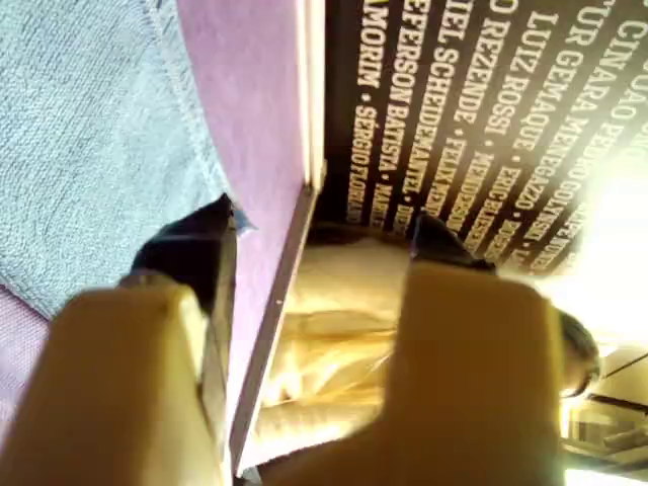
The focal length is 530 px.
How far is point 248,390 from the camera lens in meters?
0.685

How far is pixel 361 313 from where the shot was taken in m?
0.918

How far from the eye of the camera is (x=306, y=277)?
898mm

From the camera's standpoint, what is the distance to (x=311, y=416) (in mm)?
973

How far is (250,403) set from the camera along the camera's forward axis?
0.681 meters

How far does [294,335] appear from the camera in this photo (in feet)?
3.073

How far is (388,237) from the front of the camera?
995 mm
